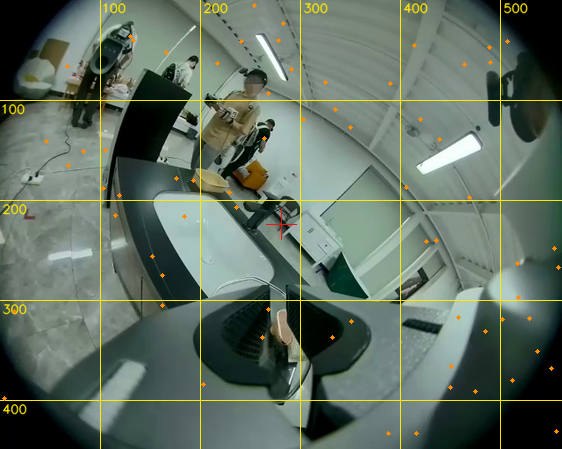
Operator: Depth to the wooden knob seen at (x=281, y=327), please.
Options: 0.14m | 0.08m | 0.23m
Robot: 0.23m
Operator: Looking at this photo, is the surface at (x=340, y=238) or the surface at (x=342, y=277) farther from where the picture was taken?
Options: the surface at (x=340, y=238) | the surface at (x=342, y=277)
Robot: the surface at (x=340, y=238)
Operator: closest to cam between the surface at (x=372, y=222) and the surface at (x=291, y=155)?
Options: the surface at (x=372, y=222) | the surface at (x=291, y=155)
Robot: the surface at (x=372, y=222)
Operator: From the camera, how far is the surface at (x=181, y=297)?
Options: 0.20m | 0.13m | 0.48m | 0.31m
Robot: 0.20m
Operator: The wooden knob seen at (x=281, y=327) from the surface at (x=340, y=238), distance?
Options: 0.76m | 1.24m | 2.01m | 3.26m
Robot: 3.26m
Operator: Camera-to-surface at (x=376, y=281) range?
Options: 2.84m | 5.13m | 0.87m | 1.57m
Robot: 2.84m
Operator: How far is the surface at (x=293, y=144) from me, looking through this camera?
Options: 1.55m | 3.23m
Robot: 3.23m
